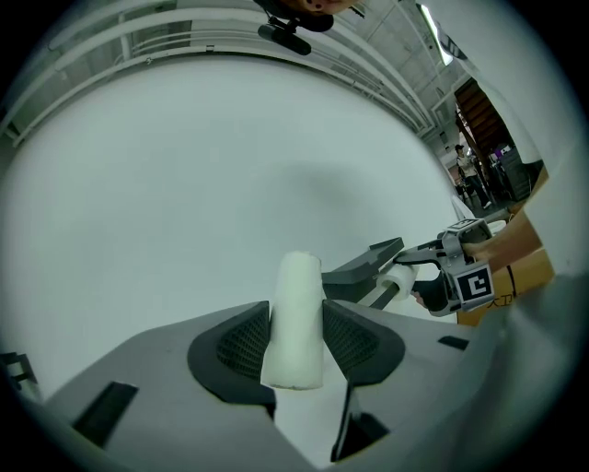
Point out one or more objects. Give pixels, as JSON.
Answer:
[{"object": "holder", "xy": [370, 262]}]

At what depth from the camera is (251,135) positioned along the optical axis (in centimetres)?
32.5

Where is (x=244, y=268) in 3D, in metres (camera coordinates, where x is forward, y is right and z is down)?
(0.217, -0.085, 0.057)

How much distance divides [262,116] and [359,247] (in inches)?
20.06

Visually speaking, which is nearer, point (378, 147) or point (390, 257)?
point (390, 257)

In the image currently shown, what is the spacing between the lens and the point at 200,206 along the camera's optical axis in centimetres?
22.0

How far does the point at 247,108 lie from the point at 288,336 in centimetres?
60.8

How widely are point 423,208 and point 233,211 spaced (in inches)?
39.98

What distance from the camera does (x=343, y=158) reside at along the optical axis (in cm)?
45.3

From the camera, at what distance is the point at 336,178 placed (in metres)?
0.39

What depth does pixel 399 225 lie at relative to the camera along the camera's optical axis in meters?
0.46

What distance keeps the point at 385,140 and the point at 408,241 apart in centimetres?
86.3

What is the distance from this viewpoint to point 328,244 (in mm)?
295

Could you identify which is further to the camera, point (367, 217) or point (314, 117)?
point (314, 117)

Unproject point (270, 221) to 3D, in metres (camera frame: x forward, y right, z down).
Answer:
(0.262, -0.049, -0.024)

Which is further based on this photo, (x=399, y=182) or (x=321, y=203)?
(x=399, y=182)

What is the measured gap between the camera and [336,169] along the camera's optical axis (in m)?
0.41

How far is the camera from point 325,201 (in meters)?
0.34
